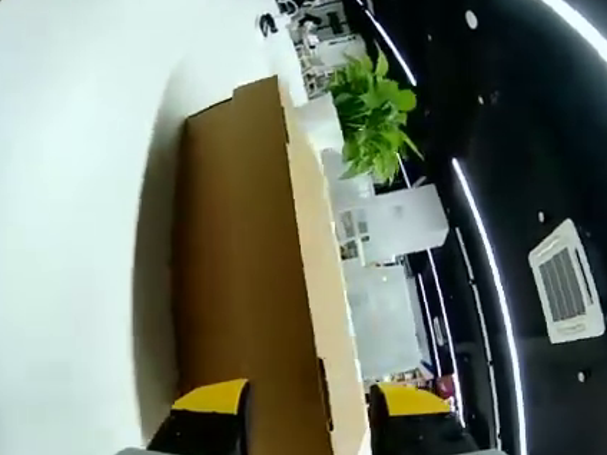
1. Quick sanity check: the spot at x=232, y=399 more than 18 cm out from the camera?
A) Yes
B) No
B)
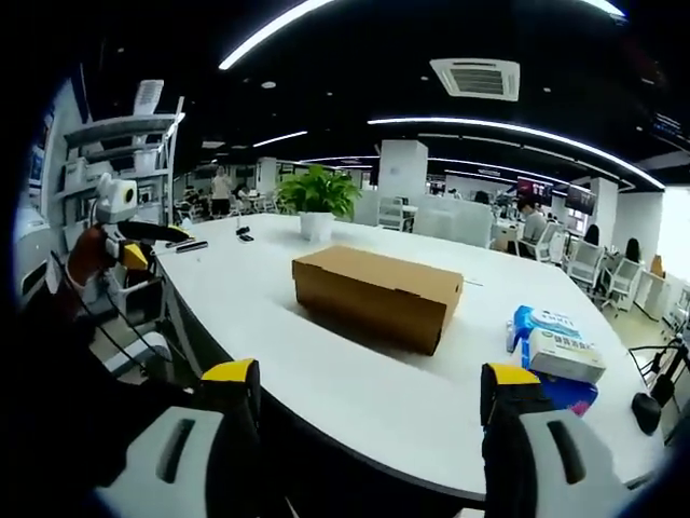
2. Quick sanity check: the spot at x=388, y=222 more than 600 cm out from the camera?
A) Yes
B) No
B)
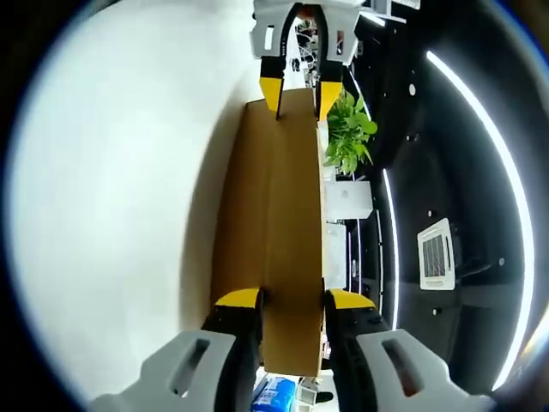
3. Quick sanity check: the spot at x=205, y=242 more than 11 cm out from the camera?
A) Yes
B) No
A)
